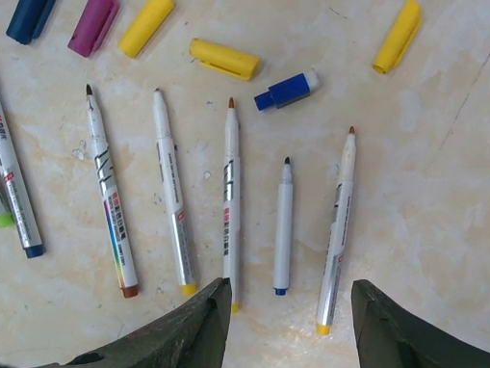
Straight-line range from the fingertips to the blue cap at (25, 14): 0.232m.
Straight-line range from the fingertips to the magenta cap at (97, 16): 0.204m.
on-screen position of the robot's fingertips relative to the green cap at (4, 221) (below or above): Below.
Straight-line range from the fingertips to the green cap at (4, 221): 0.211m.
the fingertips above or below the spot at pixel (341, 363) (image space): Above.
